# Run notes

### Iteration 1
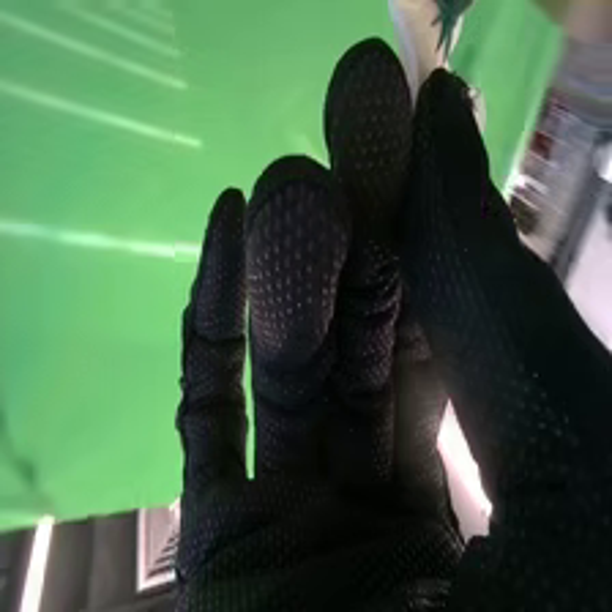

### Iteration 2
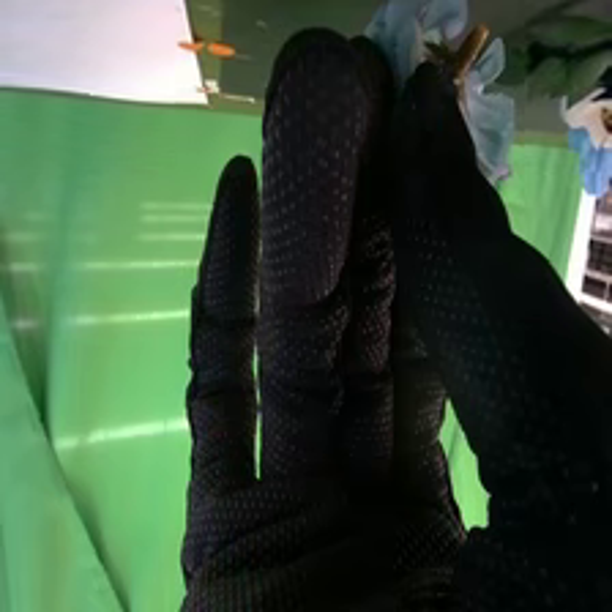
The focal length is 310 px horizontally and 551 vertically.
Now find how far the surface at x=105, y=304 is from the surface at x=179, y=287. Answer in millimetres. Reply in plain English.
A straight line from the surface at x=179, y=287 to the surface at x=105, y=304 would be 102 millimetres long.
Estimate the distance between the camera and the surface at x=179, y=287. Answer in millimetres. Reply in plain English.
The surface at x=179, y=287 sits 487 millimetres from the camera.
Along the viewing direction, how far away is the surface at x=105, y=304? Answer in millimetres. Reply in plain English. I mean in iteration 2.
The distance between the camera and the surface at x=105, y=304 comes out to 452 millimetres.
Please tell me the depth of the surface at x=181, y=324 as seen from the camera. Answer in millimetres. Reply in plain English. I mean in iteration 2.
The estimated depth of the surface at x=181, y=324 from the camera is 493 millimetres.
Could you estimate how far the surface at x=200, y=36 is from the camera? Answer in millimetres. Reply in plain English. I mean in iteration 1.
The distance from the camera to the surface at x=200, y=36 is 359 millimetres.
